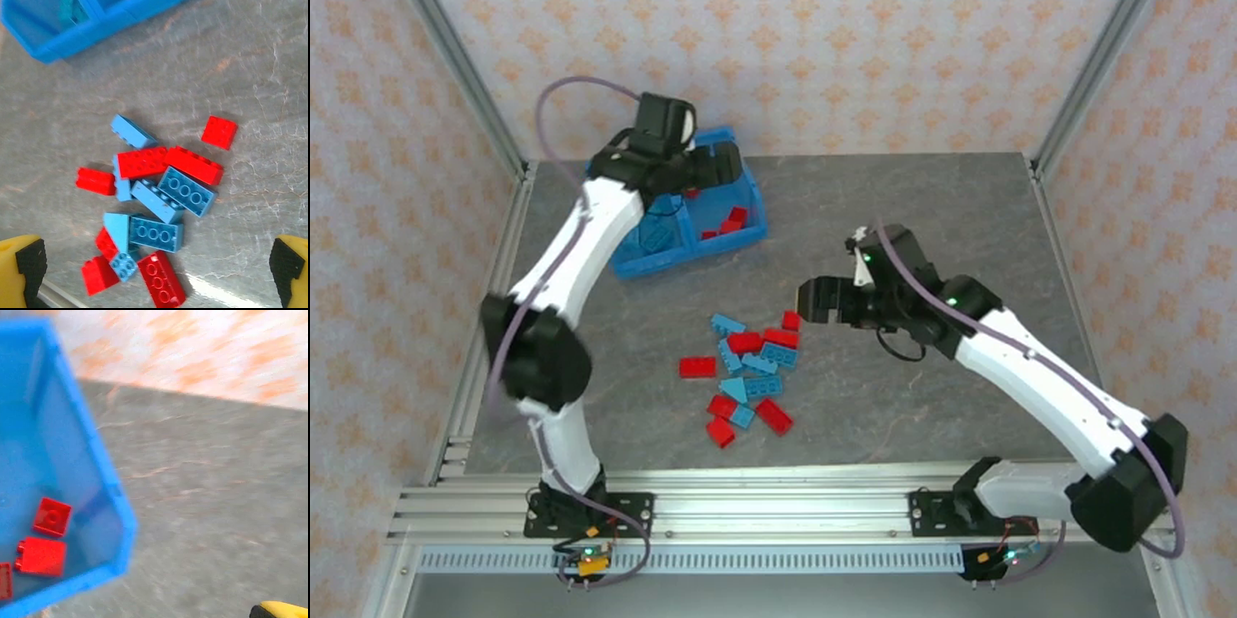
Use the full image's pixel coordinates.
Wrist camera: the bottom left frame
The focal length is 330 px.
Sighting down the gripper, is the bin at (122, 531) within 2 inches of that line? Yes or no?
No

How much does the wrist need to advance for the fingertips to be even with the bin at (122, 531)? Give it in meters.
0.153

